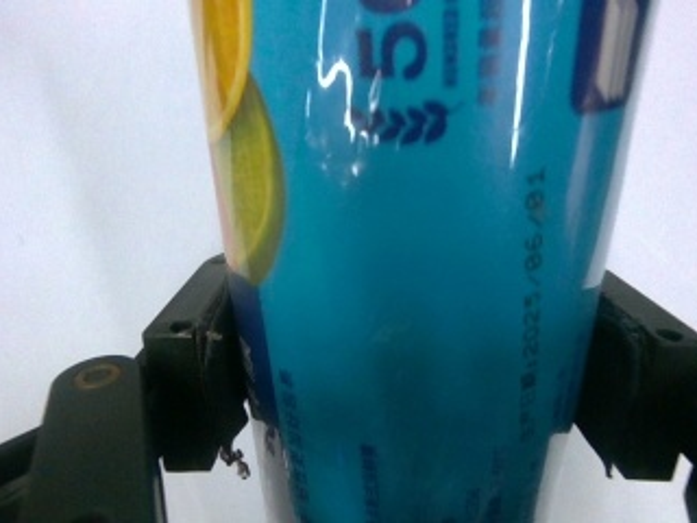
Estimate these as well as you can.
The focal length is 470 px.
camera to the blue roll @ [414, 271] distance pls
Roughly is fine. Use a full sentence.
Measured from the camera, the blue roll @ [414, 271] is 59 millimeters away.
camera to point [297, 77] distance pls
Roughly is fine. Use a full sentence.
Measured from the camera, point [297, 77] is 53 millimeters away.
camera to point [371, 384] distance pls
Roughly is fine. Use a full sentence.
Measured from the camera, point [371, 384] is 64 millimeters away.
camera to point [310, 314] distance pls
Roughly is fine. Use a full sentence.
Measured from the camera, point [310, 314] is 62 millimeters away.
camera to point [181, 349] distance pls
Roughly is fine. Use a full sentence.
Measured from the camera, point [181, 349] is 71 millimeters away.
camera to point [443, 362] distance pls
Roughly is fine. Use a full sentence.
Measured from the camera, point [443, 362] is 63 millimeters away.
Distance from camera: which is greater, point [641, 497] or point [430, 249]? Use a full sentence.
Of point [641, 497] and point [430, 249], the camera is farther from point [641, 497].
